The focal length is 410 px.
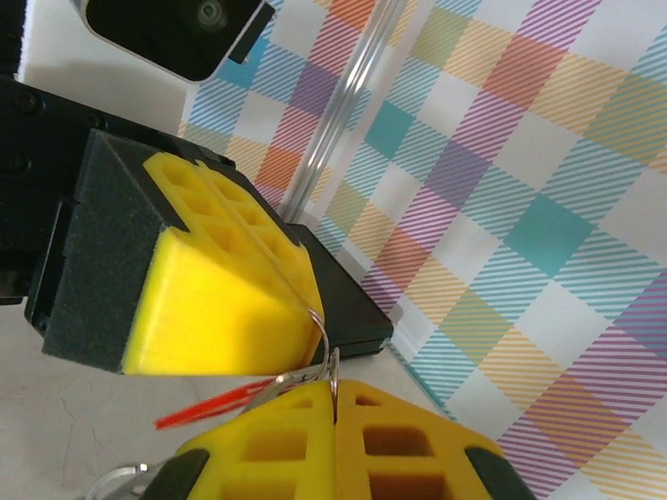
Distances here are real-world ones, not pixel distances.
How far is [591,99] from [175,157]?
1.997 ft

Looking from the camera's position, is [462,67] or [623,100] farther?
[462,67]

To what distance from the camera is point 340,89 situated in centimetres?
82.5

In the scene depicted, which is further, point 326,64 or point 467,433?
point 326,64

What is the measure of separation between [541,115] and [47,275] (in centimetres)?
64.3

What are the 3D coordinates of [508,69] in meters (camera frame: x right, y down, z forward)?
(0.275, -0.279, 0.623)

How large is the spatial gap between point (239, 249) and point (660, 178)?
57.7 centimetres

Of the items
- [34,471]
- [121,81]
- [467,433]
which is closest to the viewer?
[467,433]

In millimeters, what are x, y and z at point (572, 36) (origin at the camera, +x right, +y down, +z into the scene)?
(338, -297, 561)

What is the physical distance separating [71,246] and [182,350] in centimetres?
4.2

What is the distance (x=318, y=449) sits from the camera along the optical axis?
64mm

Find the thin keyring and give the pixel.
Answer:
(324, 344)

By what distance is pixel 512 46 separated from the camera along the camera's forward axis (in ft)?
2.032

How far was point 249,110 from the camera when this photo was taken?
29.61 inches

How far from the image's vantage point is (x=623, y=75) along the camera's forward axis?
1.698ft

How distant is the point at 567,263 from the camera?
55.1cm

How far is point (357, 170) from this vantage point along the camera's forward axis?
829 millimetres

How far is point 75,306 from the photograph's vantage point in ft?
0.323
